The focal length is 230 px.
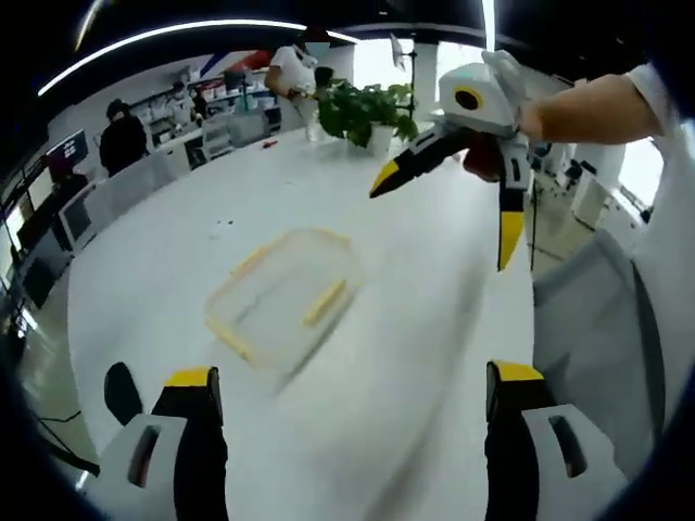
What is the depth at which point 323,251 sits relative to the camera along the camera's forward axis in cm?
37.8

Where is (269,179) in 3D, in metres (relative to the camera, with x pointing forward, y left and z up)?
(0.612, 0.244, 0.240)

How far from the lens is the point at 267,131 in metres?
2.276

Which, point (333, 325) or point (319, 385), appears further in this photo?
point (333, 325)

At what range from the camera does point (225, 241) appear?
39.8cm

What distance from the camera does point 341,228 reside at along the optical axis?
42.5 cm

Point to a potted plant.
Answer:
[364,109]

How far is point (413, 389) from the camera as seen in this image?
0.705 feet

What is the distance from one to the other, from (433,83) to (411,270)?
5.558 metres

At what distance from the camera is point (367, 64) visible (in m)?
3.815

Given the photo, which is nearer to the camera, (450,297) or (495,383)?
(495,383)

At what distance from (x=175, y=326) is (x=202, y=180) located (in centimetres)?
62.8

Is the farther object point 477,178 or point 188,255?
point 477,178

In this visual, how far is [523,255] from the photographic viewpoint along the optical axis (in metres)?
0.379

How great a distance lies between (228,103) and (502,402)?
17.755 ft

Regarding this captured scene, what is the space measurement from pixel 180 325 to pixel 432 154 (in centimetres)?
39.9

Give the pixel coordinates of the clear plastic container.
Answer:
[280,295]

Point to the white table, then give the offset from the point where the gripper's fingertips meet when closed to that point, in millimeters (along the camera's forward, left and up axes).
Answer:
[413,326], offset (150, -77, -30)

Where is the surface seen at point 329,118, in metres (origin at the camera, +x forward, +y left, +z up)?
(0.660, 0.079, 0.477)

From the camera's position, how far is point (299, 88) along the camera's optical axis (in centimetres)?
111.5
